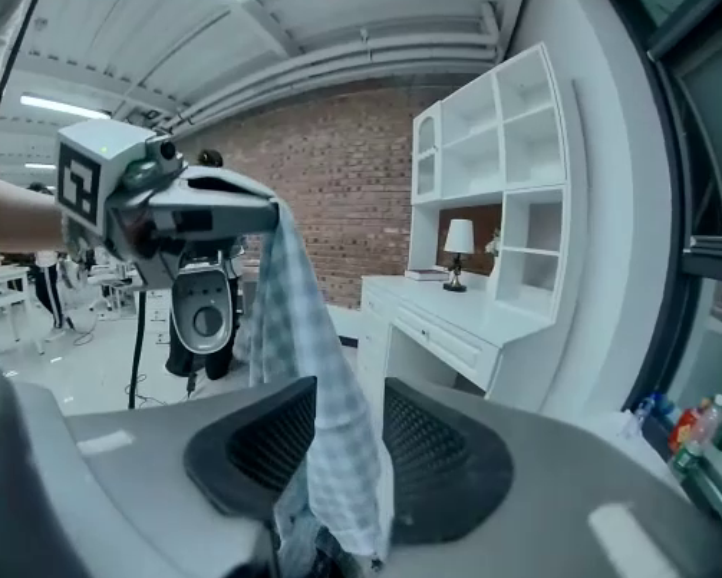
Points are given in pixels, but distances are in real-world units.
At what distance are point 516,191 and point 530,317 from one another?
0.503 m

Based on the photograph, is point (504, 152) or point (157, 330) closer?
point (504, 152)

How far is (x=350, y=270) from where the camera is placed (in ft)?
6.093

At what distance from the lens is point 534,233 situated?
0.876 meters

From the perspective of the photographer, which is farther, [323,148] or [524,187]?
[323,148]

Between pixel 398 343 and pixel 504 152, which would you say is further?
pixel 398 343

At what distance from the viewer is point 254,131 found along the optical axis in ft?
5.910

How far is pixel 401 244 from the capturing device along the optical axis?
1.698 m

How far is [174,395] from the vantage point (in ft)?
3.334

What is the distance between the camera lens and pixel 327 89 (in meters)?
1.537

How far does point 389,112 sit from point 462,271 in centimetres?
142.1

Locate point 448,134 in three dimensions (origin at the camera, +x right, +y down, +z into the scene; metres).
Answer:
(0.526, -0.889, 1.042)

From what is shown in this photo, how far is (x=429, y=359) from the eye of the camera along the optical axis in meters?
1.239

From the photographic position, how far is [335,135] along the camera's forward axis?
1.627 metres

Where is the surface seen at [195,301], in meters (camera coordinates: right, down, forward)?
(-0.859, 0.084, 0.962)

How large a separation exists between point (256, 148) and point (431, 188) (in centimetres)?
184.2

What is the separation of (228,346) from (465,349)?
1.385 metres
